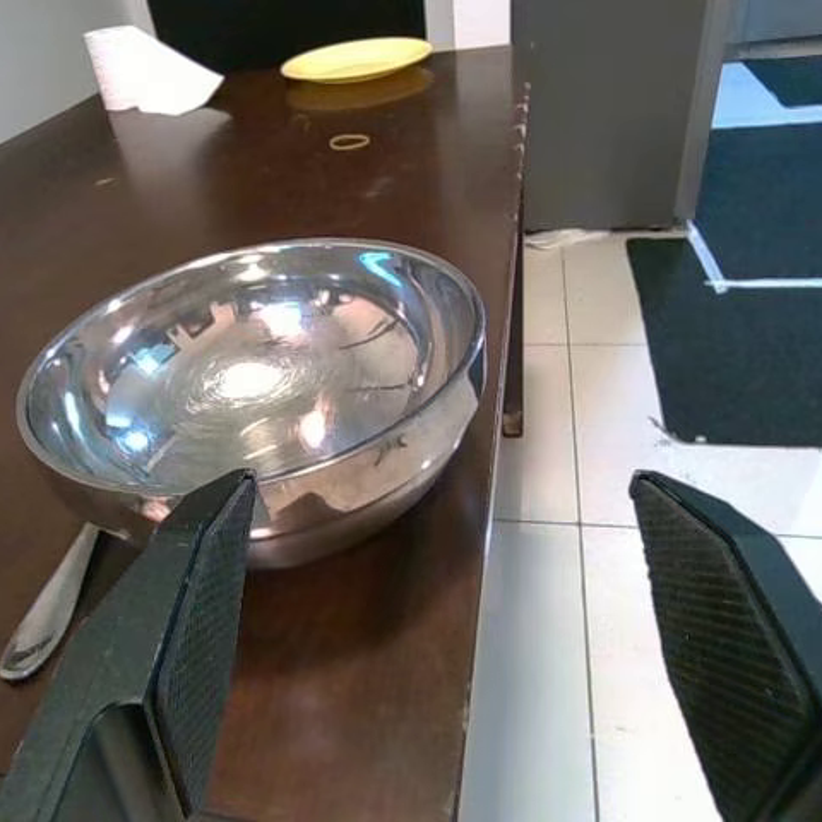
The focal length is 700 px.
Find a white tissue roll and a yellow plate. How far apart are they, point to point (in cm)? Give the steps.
White tissue roll: at (146, 71), depth ≈ 91.0 cm
Yellow plate: at (355, 60), depth ≈ 94.5 cm
Difference in the image plane ≈ 27.5 cm
Depth difference = 94.5 - 91.0 = 3.5 cm
Distance = √(difference in the image plane² + depth difference²) = √(27.5² + 3.5²) = 27.7 cm
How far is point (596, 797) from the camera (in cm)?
76.9
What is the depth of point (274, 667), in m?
0.217
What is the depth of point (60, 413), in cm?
25.2
